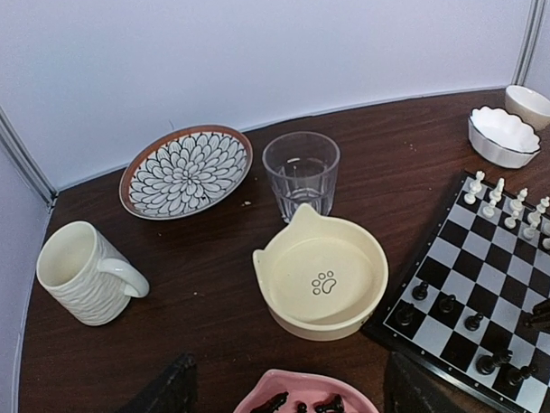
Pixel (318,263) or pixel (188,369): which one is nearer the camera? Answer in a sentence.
Pixel (188,369) is closer.
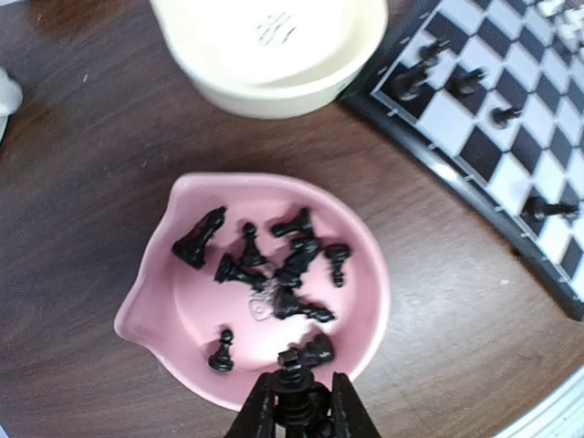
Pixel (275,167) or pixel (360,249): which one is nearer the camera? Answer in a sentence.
Pixel (360,249) is closer.
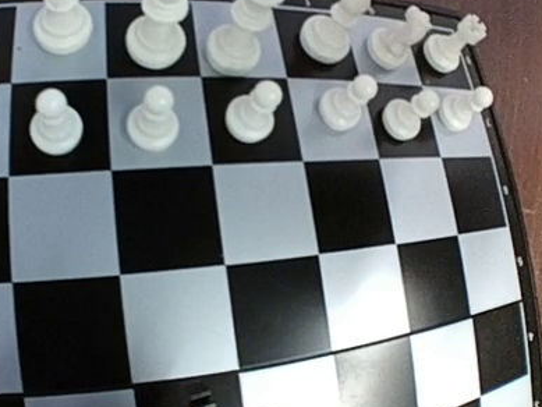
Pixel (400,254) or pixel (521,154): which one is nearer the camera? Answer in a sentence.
Pixel (400,254) is closer.
